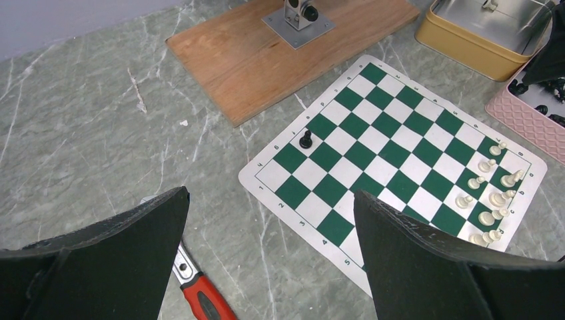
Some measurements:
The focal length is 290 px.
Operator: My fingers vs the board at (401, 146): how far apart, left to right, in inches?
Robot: Just about 7.3 inches right.
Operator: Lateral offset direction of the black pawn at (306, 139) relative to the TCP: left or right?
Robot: Right, I think.
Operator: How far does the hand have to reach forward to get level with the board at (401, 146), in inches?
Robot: 8.5 inches more.
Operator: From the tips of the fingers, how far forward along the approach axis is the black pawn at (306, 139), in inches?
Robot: It's 8.2 inches.
